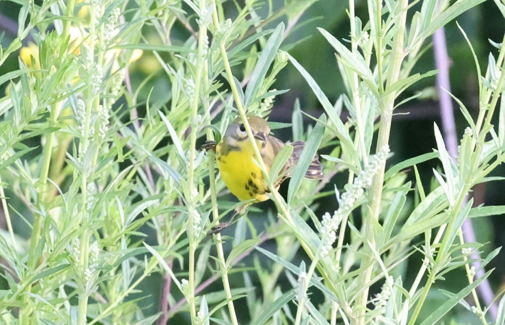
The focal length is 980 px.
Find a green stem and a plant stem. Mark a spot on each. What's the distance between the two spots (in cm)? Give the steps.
Green stem: at (43, 189), depth ≈ 68.6 cm
Plant stem: at (215, 209), depth ≈ 56.9 cm
Gap in the image plane ≈ 12.5 cm
Depth gap = 68.6 − 56.9 = 11.7 cm
Straight-line distance = √(gap in the image plane² + depth gap²) = √(12.5² + 11.7²) = 17.1 cm
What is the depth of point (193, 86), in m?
0.55
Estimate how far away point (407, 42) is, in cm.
54.7
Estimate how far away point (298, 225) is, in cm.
53.9
